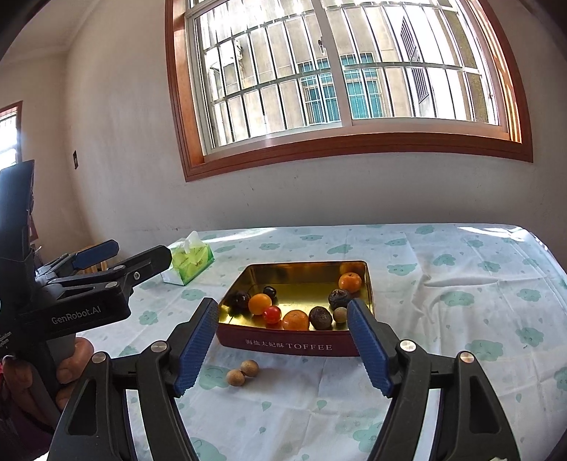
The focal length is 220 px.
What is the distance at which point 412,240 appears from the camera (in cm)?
51.7

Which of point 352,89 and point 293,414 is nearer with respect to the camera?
point 293,414

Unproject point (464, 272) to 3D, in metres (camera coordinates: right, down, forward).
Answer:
(0.371, 0.079, 0.344)

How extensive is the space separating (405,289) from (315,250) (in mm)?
267

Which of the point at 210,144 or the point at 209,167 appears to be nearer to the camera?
the point at 209,167

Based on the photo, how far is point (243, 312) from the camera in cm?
38.1

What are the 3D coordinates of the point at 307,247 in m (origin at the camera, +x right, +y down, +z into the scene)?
(0.064, 0.045, 0.599)

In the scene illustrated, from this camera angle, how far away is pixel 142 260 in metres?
0.129

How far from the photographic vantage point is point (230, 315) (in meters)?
0.362

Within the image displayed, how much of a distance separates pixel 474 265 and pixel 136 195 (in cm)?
166.5

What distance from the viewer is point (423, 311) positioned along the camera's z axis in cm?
29.0

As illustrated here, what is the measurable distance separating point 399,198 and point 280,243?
436mm

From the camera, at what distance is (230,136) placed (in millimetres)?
1089

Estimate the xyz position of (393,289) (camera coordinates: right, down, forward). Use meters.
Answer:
(0.201, 0.105, 0.366)

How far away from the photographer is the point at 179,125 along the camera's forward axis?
910mm

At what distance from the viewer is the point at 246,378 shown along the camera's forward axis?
0.246 metres

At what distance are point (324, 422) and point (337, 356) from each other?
9.8cm

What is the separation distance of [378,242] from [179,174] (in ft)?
3.165

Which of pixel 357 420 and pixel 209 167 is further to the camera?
pixel 209 167

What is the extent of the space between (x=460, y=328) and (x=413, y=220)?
20.94 inches

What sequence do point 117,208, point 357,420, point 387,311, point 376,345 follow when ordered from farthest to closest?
point 117,208 > point 387,311 > point 357,420 > point 376,345

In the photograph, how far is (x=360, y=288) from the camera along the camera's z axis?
1.261 ft

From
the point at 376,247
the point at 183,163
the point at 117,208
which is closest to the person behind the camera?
the point at 376,247
